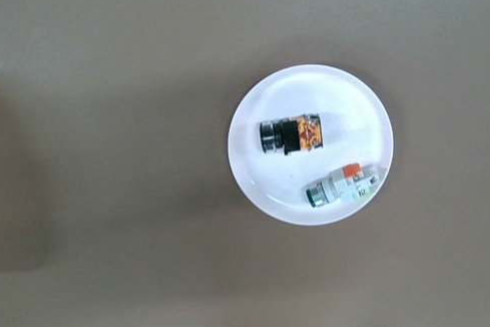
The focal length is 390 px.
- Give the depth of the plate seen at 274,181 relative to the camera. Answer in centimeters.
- around 46.6 centimeters
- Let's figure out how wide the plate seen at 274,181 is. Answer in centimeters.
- around 18.3 centimeters
